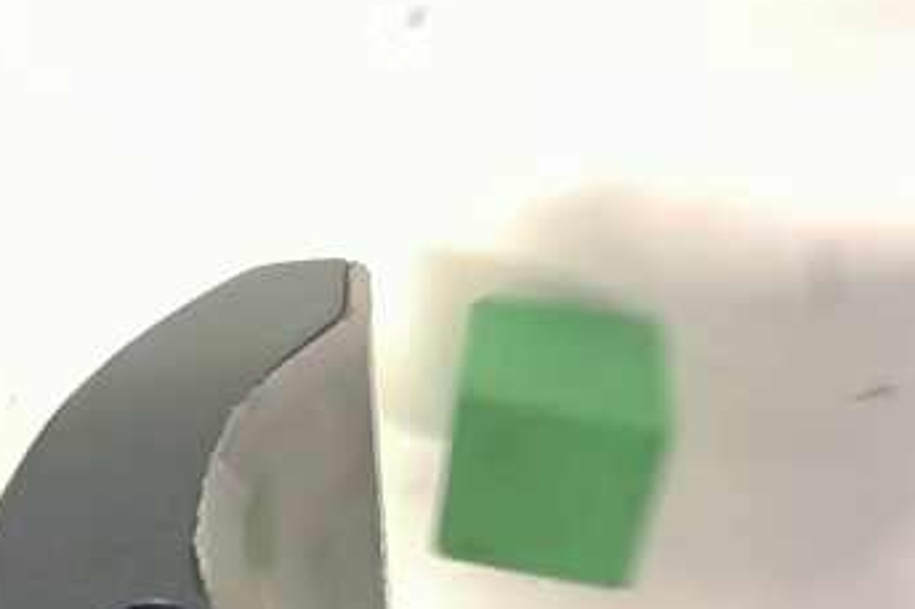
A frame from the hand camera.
the green cube at x=557, y=440 aperture needed (cm) = 4
real length of the green cube at x=557, y=440 (cm) = 6
the green cube at x=557, y=440 distance to camera (cm) = 19
